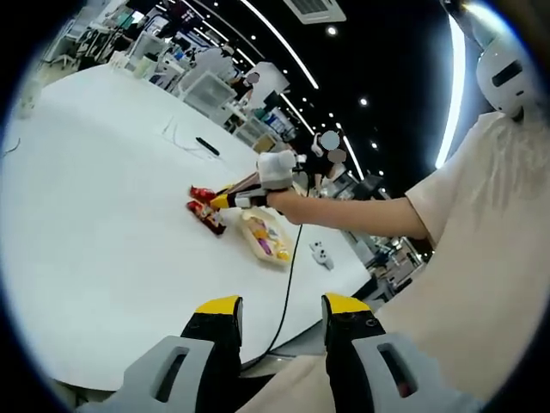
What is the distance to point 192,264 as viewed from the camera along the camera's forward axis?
10.22 inches

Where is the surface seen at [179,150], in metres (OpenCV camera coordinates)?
(-0.296, -0.178, 0.457)

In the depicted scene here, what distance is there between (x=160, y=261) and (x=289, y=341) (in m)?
0.273

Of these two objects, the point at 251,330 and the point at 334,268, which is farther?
the point at 334,268

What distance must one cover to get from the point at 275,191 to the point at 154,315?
303 millimetres

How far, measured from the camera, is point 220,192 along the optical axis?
1.371 feet

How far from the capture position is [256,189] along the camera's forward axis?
376mm

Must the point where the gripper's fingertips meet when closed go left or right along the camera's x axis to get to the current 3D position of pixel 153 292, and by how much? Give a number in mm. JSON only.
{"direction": "left", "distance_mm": 157}

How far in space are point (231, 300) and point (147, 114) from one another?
633 millimetres

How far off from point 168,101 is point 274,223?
0.770m

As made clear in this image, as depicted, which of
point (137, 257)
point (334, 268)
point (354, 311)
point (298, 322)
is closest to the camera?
point (354, 311)

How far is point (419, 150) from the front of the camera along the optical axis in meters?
2.717

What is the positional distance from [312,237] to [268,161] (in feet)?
2.062

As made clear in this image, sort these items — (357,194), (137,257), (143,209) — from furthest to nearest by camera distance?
(357,194) > (143,209) > (137,257)

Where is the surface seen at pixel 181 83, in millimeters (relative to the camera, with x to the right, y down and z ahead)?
(-1056, -1364, 1397)

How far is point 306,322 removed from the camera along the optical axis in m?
0.368

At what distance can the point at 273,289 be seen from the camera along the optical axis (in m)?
0.377

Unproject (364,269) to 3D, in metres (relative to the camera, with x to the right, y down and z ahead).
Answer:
(0.822, 0.570, 1.561)

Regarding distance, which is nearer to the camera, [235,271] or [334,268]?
[235,271]

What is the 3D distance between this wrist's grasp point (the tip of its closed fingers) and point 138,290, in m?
0.178

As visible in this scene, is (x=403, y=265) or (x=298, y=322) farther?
(x=403, y=265)

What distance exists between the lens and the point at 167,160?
0.380 m

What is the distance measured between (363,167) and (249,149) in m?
4.760

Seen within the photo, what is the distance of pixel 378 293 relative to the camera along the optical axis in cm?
245.9

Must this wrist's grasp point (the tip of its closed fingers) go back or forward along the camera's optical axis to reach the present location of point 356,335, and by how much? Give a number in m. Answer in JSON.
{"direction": "back", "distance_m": 0.063}

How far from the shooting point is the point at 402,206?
29.8 centimetres

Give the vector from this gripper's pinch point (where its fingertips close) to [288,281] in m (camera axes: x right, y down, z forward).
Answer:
(0.025, 0.132, 0.321)
